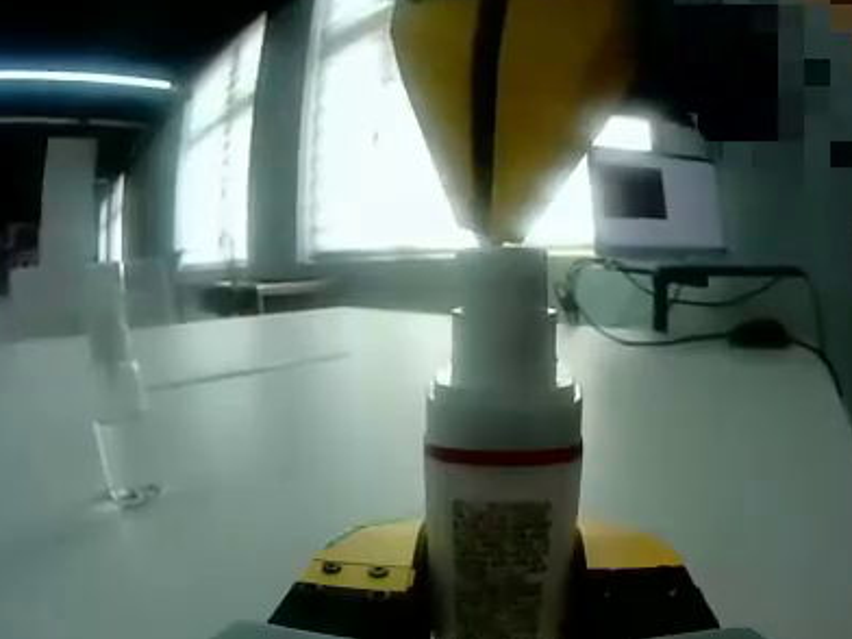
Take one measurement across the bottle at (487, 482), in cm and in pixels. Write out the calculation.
True span ≈ 2.7 cm
Endpoints: (427, 482), (579, 482)
Span in pixels = 579 - 427 = 152 px
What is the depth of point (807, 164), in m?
0.864
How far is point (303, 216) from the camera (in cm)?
235.9
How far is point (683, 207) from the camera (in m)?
0.990
